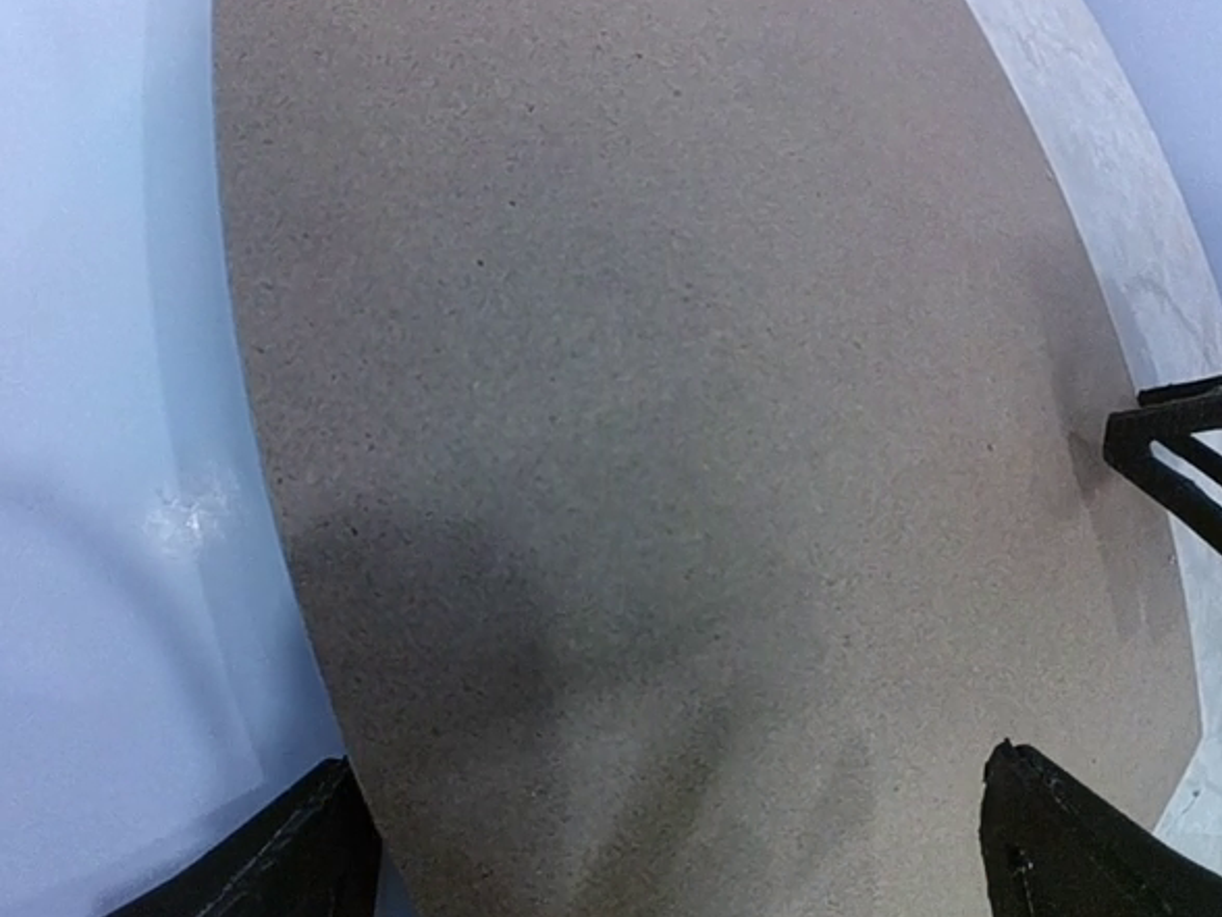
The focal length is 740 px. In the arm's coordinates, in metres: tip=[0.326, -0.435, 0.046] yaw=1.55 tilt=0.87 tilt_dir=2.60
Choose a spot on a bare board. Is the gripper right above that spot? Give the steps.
Bare board: at (666, 356)
Where the gripper would land: (589, 772)
Error right in the image ≈ 0.016 m
Error up in the image ≈ 0.078 m
Image right, in the arm's axes = (cos(yaw), sin(yaw)) = (cos(1.55), sin(1.55)) = (0.021, 1.000)
Image up, in the arm's axes = (-sin(yaw), cos(yaw)) = (-1.000, 0.021)
Move = error right * image right + error up * image up = 0.016 * (0.021, 1.000) + 0.078 * (-1.000, 0.021) = (-0.078, 0.018) m
New position = tip + move = (0.326, -0.435) + (-0.078, 0.018) = (0.248, -0.417) m
Length of the move = sqrt((-0.078)^2 + 0.018^2) = 0.080 m
Lined up (within 0.02 m)? 0.080 >= 0.02, so no
